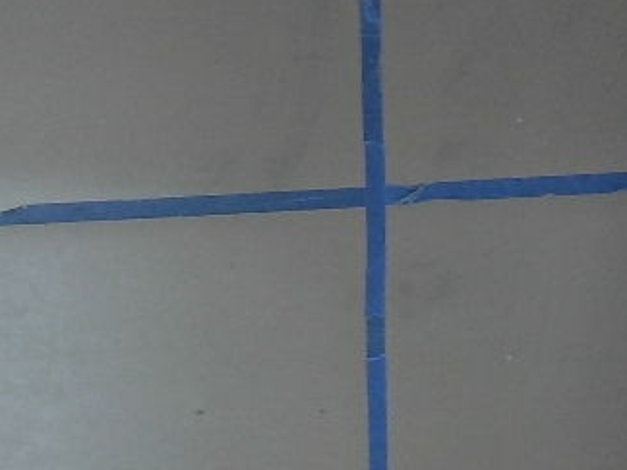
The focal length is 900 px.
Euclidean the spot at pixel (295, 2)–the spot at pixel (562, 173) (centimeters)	16
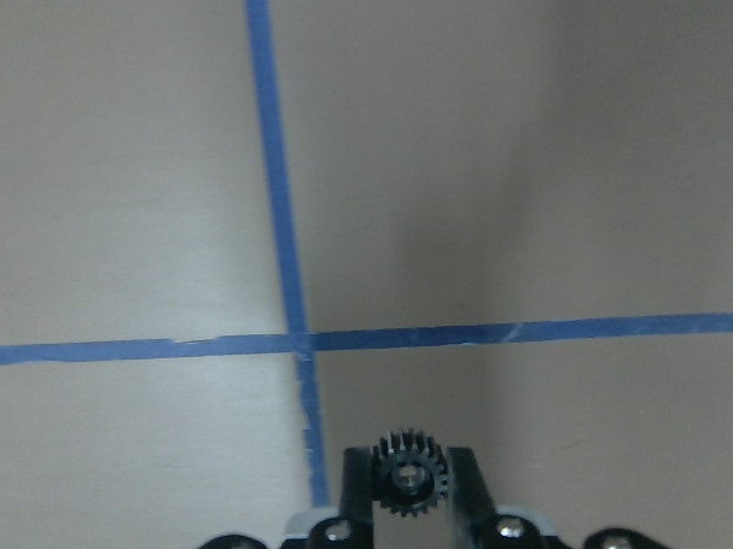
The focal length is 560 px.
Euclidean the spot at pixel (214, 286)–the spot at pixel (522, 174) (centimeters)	15
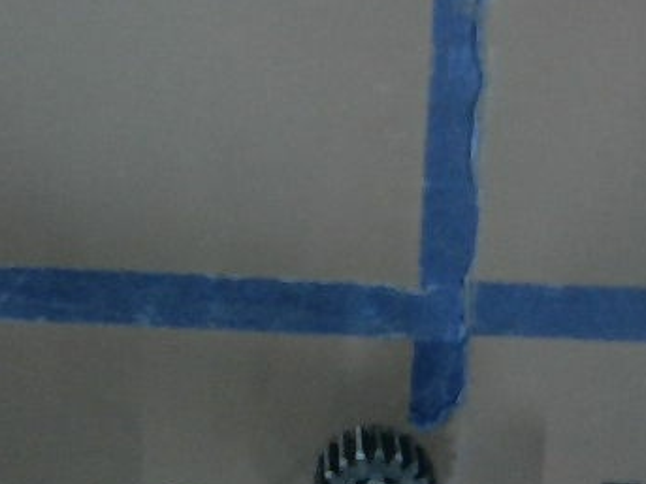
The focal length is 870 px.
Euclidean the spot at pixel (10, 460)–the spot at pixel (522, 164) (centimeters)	11
